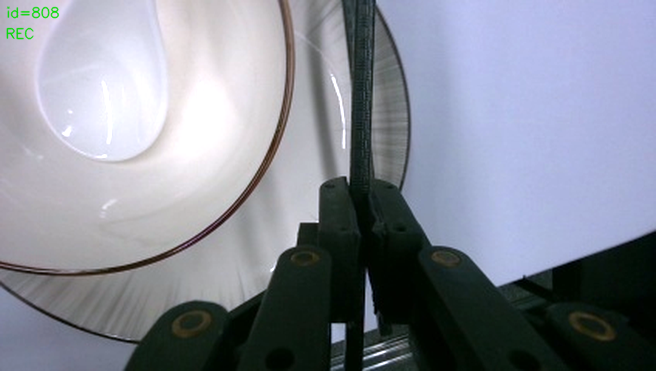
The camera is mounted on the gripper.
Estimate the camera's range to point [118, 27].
11.9 centimeters
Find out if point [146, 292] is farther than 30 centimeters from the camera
No
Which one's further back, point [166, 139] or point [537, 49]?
Point [537, 49]
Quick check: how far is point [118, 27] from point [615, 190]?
28.0 centimeters
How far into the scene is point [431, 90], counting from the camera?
17.5 centimeters
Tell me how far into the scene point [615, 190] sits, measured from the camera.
21.2 centimeters
